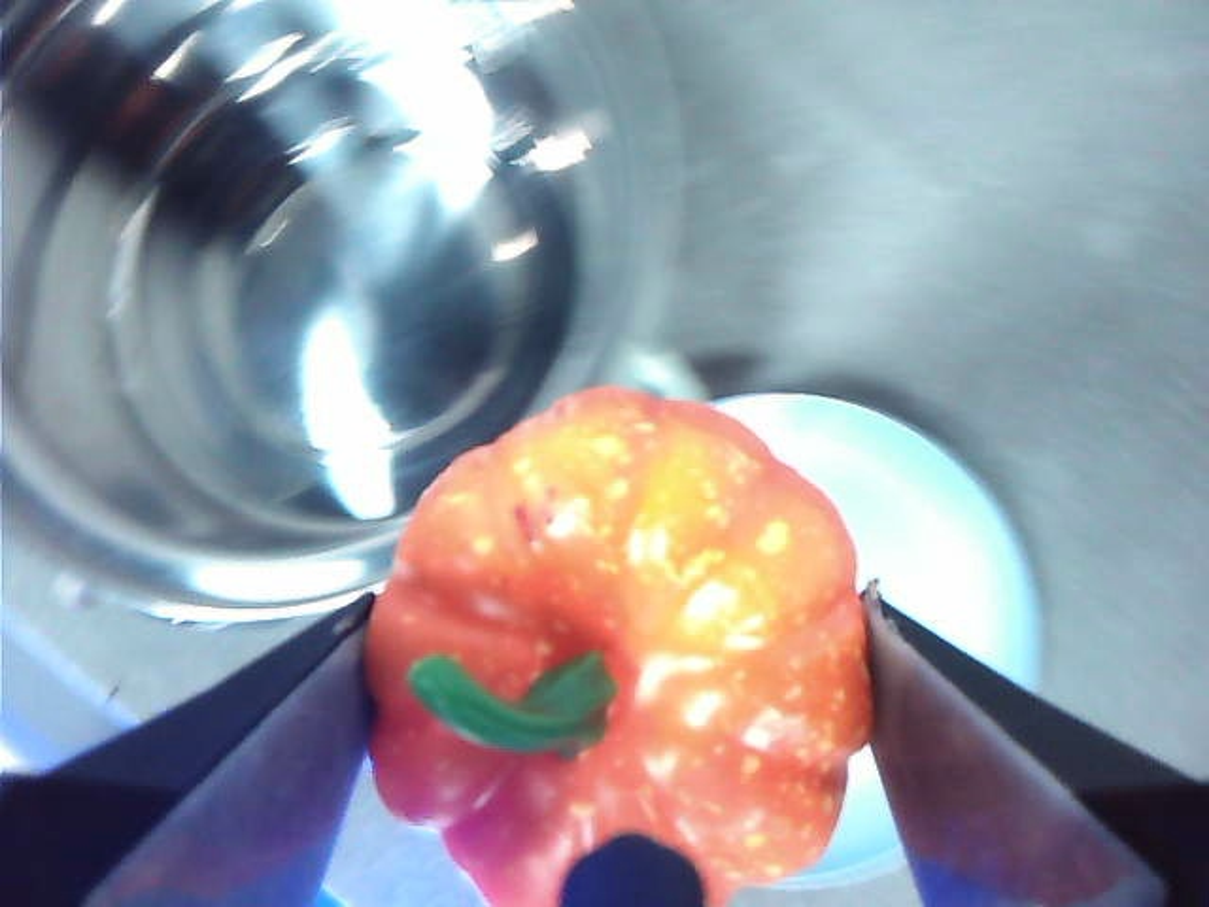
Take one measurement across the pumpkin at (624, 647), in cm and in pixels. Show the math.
Physical size ≈ 6.7 cm
Edge pixels: (369, 647), (864, 647)
Size in the image = 864 − 369 = 495 px
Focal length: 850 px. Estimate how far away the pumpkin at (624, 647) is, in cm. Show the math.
Depth = focal length × physical size / size in the image = 850 × 6.7 / 495 = 11.5 cm
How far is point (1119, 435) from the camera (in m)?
0.37
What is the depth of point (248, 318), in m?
0.36
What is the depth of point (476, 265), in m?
0.37
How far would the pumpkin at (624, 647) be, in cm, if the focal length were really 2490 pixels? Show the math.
Depth = focal length × physical size / size in the image = 2490 × 6.7 / 495 = 33.7 cm
